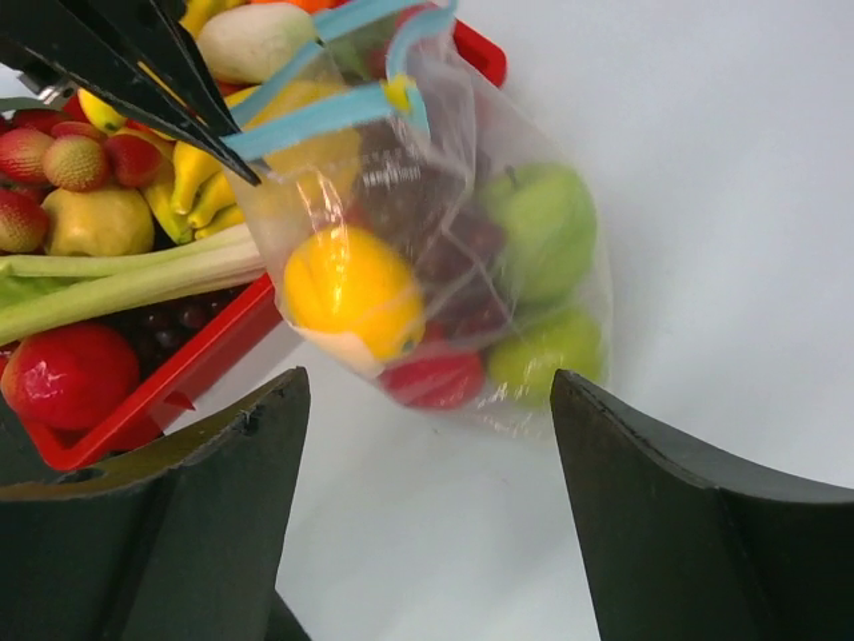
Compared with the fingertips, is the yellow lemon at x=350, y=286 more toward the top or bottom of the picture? top
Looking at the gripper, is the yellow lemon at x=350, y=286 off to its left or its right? left
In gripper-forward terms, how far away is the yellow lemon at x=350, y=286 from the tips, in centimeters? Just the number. 9.1
